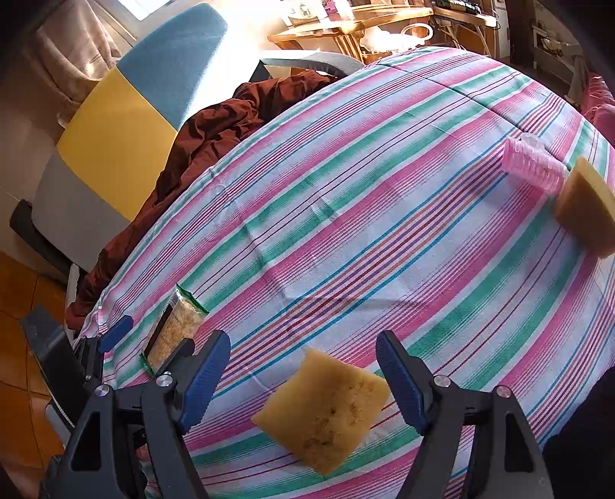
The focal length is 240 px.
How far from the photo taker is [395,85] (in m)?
0.236

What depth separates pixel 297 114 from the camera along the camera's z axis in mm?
281

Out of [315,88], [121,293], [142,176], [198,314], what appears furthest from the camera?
[142,176]

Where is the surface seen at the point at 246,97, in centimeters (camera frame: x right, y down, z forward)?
(-12.5, -38.5, 42.3)

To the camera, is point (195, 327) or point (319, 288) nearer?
point (319, 288)

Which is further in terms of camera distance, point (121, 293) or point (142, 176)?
point (142, 176)

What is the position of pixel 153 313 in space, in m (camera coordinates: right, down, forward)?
(-0.185, 0.057, 0.248)

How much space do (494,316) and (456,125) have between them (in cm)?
19.7

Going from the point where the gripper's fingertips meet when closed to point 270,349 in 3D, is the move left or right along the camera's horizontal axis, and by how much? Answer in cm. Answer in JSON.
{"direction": "left", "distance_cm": 2.7}

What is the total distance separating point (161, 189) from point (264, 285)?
1.344ft

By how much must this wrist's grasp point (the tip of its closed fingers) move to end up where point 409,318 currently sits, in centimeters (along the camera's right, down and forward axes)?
(7.0, -0.3, 1.5)

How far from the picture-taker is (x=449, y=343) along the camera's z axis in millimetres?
125

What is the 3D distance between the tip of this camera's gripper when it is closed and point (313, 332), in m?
0.041

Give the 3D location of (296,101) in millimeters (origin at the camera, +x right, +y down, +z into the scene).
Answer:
(-12, -332, 387)

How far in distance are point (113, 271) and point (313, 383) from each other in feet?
1.400

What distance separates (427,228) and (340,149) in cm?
12.8

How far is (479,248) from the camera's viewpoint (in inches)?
5.40

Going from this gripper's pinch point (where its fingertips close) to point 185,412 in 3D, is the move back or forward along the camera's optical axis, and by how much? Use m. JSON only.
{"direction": "back", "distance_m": 0.068}

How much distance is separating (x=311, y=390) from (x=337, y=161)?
20.6 cm

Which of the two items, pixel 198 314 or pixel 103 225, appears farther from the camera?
pixel 103 225

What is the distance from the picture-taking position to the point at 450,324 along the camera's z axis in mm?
130

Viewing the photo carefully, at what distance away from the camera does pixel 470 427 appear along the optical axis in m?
0.096

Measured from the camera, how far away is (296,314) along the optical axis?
179 millimetres

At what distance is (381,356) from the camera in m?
0.106

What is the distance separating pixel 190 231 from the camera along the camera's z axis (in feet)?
0.895

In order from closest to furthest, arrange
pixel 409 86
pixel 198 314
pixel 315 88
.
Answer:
pixel 198 314, pixel 409 86, pixel 315 88

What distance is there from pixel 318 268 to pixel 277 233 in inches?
2.18
